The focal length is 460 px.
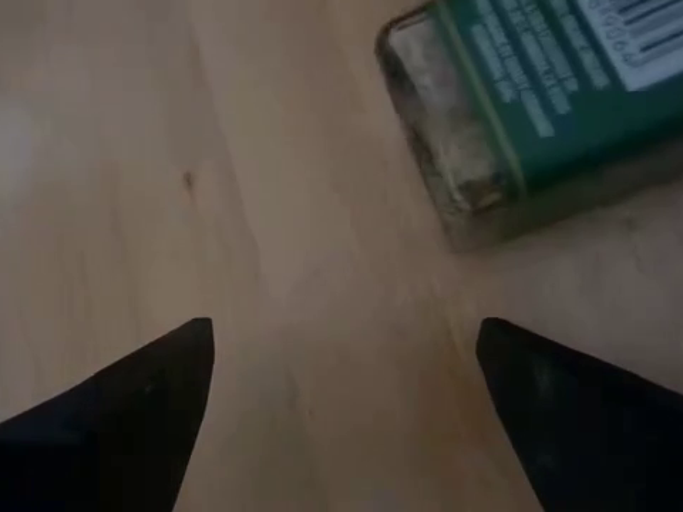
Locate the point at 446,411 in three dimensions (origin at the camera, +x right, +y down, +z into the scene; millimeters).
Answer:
(24, 36, 109)

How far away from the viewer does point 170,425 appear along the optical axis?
7.8 centimetres

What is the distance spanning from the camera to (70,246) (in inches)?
5.83

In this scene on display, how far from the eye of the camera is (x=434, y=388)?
110mm

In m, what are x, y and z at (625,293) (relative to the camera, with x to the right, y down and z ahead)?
(0.061, 0.008, 0.103)

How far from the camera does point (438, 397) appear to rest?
0.360ft

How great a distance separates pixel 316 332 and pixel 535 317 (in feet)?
0.172

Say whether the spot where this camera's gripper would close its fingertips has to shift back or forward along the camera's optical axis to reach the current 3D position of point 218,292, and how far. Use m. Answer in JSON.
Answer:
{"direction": "forward", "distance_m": 0.020}

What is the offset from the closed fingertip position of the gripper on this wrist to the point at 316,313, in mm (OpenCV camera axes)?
(-9, -5, 11)

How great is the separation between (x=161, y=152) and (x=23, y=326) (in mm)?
76

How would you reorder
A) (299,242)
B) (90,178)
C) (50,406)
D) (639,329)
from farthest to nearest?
(90,178) > (299,242) > (639,329) > (50,406)

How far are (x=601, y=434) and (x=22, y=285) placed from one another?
171 mm

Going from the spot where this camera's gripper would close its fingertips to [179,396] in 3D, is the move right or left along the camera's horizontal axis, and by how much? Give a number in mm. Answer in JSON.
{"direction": "left", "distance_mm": 32}

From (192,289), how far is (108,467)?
7.7cm

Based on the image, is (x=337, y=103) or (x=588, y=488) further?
(x=337, y=103)

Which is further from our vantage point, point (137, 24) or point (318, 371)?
point (137, 24)

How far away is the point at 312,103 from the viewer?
0.433 feet

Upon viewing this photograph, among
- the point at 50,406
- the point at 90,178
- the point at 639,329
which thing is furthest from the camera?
the point at 90,178

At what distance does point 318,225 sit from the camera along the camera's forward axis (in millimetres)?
125

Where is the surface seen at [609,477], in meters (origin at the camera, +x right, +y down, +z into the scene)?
(0.040, 0.033, 0.071)

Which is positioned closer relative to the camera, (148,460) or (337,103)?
(148,460)

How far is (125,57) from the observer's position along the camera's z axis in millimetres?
155

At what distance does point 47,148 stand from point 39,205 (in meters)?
0.021

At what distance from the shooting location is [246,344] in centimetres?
12.5

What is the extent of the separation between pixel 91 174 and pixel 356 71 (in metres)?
0.095

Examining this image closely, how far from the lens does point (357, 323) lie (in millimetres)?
118

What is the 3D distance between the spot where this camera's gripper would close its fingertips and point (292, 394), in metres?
0.024
